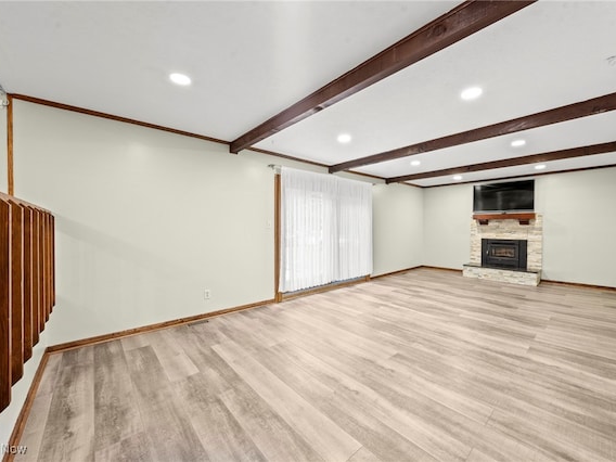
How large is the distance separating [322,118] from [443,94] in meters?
1.22

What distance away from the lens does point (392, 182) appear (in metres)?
6.54

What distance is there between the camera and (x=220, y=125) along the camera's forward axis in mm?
3197

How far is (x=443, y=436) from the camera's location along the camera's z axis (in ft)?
5.21

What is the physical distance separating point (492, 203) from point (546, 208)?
98cm

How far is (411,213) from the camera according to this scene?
734 centimetres

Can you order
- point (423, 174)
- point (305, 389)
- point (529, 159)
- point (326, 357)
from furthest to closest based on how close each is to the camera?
point (423, 174) → point (529, 159) → point (326, 357) → point (305, 389)

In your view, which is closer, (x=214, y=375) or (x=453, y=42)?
(x=453, y=42)

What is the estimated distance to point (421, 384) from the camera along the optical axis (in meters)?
2.11

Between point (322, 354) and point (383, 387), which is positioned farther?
point (322, 354)

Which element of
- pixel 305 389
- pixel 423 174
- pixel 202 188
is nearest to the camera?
pixel 305 389

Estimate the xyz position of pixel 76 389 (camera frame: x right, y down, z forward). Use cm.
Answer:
(-183, 126, 211)

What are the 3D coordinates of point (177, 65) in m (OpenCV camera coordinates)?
(-0.99, -1.26, 2.03)

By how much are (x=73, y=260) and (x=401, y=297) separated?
15.1ft

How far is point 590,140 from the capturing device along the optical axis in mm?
3624

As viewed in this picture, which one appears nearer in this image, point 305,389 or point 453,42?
point 453,42

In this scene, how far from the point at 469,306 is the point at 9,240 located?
4.94 metres

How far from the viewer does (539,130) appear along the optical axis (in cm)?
325

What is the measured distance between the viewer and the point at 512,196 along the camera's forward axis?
5986 millimetres

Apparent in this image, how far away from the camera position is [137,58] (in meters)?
1.94

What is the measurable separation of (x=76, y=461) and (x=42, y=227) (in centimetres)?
156

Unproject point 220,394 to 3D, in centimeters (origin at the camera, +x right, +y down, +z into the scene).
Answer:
(-67, 126, 204)

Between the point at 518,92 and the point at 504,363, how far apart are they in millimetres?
2492
